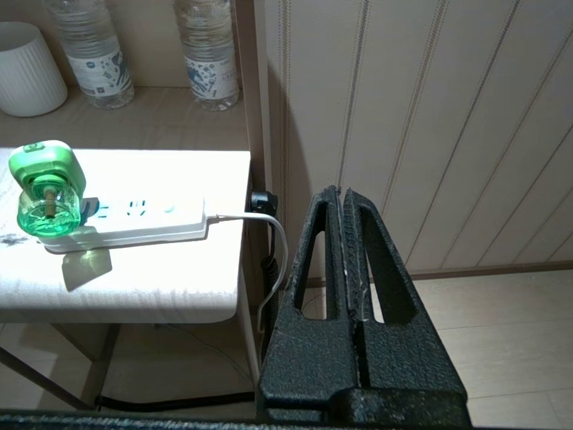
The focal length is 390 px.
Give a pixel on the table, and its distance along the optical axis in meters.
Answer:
(104,279), 0.391 meters

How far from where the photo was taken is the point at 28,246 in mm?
409

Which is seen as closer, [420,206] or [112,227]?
[112,227]

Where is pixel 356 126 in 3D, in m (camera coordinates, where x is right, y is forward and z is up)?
(0.131, 0.725, 0.169)

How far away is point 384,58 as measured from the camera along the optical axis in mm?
617

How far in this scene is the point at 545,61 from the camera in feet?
2.075

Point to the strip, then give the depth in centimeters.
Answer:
(135, 221), 40.6 centimeters

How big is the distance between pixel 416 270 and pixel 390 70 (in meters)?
0.714

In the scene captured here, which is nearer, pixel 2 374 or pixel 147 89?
pixel 147 89

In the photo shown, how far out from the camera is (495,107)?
2.320 feet

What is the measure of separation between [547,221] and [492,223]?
0.493 ft

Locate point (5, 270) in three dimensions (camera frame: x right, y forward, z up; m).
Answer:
(-0.279, 0.395, -0.055)

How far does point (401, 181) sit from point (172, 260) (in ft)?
2.011

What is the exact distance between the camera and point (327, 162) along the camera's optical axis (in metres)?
0.801

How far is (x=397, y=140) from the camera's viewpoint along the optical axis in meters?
0.766

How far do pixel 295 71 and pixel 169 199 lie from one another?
33.3 centimetres

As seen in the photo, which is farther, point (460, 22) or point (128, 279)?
point (460, 22)

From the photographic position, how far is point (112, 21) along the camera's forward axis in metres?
0.522

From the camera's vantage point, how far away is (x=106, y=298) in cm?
39.6
